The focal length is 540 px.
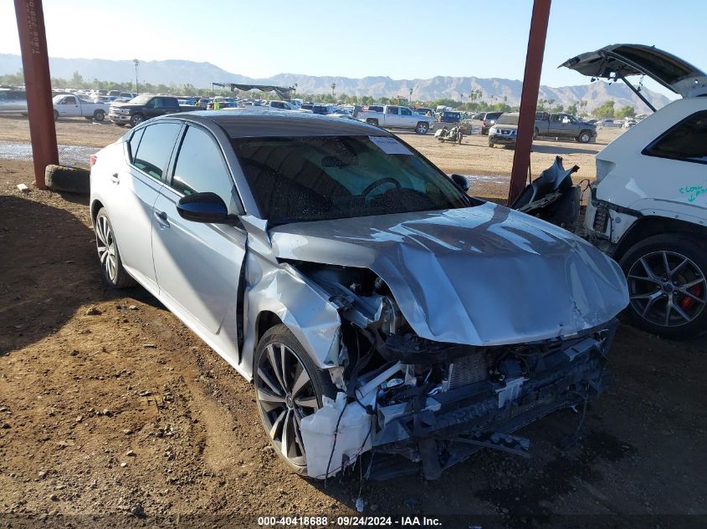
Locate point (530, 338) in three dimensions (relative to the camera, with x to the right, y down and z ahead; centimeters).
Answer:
(81, 34, 247)

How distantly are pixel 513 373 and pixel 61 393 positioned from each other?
280 cm

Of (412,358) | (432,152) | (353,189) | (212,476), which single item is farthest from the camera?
(432,152)

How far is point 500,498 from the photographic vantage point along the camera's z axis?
8.94 feet

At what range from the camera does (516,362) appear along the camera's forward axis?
8.83ft

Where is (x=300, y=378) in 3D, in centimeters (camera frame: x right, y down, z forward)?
(-26, 56, 265)

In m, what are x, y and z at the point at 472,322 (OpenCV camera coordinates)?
(0.53, 0.26, 2.42)

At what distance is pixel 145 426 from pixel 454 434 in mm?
1831

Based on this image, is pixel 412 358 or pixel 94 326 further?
pixel 94 326

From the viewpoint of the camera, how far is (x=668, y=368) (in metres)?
4.18

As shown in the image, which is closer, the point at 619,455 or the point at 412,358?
the point at 412,358

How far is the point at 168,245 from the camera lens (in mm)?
3736

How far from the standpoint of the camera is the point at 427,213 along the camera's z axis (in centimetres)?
347

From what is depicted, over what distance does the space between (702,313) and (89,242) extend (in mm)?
6471

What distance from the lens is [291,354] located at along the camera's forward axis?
272cm

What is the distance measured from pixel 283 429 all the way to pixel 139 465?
778 millimetres

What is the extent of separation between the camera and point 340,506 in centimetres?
262

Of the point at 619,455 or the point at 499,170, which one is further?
the point at 499,170

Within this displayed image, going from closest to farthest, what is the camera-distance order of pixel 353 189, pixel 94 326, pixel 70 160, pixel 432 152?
1. pixel 353 189
2. pixel 94 326
3. pixel 70 160
4. pixel 432 152

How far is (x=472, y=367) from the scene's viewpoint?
2.63m

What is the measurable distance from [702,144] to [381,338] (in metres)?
3.66

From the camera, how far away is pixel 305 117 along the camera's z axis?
13.8 feet

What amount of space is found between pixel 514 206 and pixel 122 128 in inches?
1002
